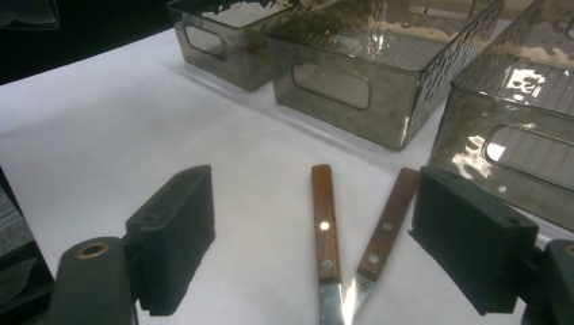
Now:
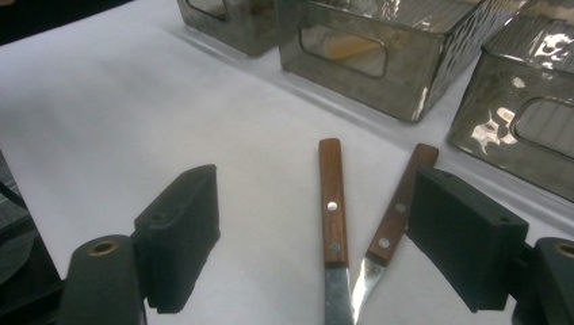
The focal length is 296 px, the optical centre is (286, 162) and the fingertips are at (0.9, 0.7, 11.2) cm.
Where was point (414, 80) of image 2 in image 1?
[396, 111]
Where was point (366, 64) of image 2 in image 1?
[352, 97]
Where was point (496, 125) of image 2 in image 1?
[470, 150]
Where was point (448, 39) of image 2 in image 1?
[423, 76]
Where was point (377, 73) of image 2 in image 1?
[362, 105]
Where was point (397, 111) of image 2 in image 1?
[382, 139]
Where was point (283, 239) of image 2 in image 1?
[278, 258]
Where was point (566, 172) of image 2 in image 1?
[536, 192]
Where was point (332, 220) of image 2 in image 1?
[325, 239]
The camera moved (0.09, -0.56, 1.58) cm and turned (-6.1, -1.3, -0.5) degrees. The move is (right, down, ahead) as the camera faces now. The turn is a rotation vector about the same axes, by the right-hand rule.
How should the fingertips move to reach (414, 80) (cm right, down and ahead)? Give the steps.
Match in image 1: (396, 111)
Lens distortion: small
With the camera's turn undone = (396, 111) rotated by (6.1, 1.3, 0.5) degrees = (407, 78)
Disparity in x = 407 - 414 = -7 px, too small to triangulate
Depth ≈ 21.0 cm
Right of the camera = (x - centre x) × depth / focal length = (414 - 286) × 21.0 / 296 = 9.1 cm
Down from the camera = (y - centre y) × depth / focal length = (80 - 162) × 21.0 / 296 = -5.8 cm
From the fingertips = (right, down, depth) - fingertips = (9.1, -5.8, 21.0) - (0.9, 0.7, 11.2) = (8.2, -6.5, 9.8) cm
Between the fingers? no
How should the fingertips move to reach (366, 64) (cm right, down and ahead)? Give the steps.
Match in image 1: (352, 97)
Lens distortion: small
With the camera's turn undone = (352, 97) rotated by (6.1, 1.3, 0.5) degrees = (362, 63)
Disparity in x = 362 - 366 = -4 px, too small to triangulate
Depth ≈ 28.0 cm
Right of the camera = (x - centre x) × depth / focal length = (366 - 286) × 28.0 / 296 = 7.6 cm
Down from the camera = (y - centre y) × depth / focal length = (64 - 162) × 28.0 / 296 = -9.3 cm
From the fingertips = (right, down, depth) - fingertips = (7.6, -9.3, 28.0) - (0.9, 0.7, 11.2) = (6.7, -10.0, 16.8) cm
Between the fingers? no
